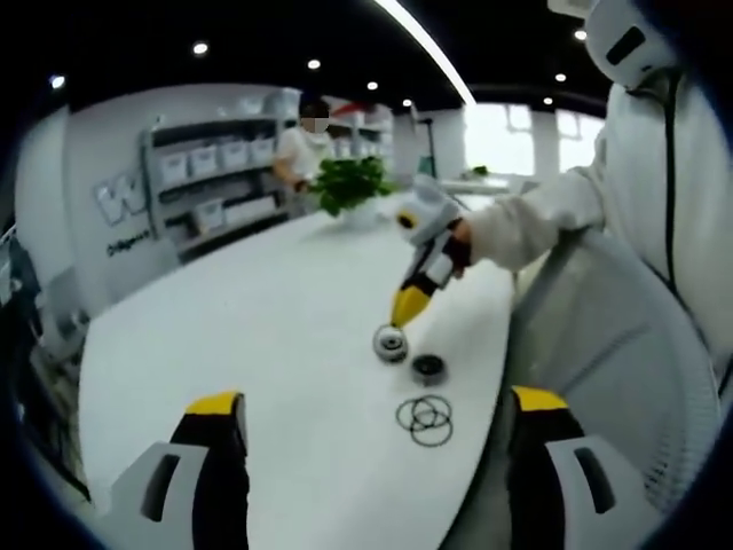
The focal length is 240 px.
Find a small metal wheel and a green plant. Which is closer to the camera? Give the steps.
Small metal wheel: at (391, 340), depth: about 32.4 cm
Green plant: at (345, 183), depth: about 87.2 cm
Depths: 32.4 < 87.2
Answer: small metal wheel
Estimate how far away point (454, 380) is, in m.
0.270
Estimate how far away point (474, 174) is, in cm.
362.6
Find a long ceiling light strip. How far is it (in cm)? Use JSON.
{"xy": [459, 86], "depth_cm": 297.8}
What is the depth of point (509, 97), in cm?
329.2
